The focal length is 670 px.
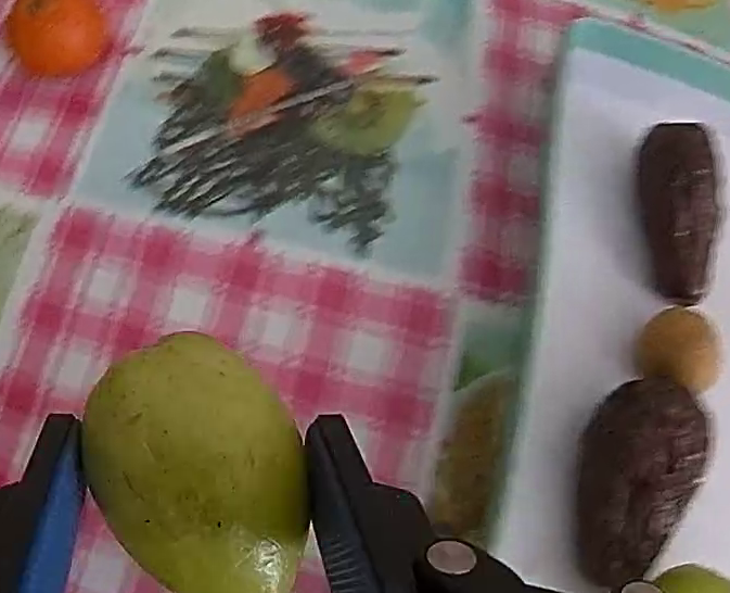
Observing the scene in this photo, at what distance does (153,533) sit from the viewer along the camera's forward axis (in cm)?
10.2

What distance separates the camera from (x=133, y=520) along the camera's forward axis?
0.334 feet

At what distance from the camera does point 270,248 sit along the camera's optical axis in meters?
0.195

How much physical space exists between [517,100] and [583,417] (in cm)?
10.8

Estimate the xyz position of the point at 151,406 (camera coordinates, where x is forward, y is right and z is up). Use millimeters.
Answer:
(103, -34, -18)

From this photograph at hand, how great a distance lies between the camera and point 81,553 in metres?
0.161

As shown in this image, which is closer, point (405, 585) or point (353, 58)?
point (405, 585)

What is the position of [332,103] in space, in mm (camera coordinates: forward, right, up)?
(213, -9, 63)

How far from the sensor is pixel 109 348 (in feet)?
0.589

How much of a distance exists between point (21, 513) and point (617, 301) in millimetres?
176

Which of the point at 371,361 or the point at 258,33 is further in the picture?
the point at 258,33

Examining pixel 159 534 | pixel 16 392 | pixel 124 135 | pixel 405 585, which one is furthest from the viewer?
pixel 124 135

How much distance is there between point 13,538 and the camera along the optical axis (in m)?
0.077

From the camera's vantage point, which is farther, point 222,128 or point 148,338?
point 222,128

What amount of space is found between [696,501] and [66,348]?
0.199 meters

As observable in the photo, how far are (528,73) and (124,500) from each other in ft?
0.640

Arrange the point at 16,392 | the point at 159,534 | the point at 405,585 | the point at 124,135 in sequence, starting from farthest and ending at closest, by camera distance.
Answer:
the point at 124,135, the point at 16,392, the point at 159,534, the point at 405,585

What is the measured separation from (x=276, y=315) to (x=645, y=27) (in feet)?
0.607

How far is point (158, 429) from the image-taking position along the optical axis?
0.101 metres

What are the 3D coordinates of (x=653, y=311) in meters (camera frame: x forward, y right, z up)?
(0.201, 0.094, -0.006)

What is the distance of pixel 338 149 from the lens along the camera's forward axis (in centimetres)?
20.8

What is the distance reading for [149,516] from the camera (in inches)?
3.96

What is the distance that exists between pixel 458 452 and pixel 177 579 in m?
0.098
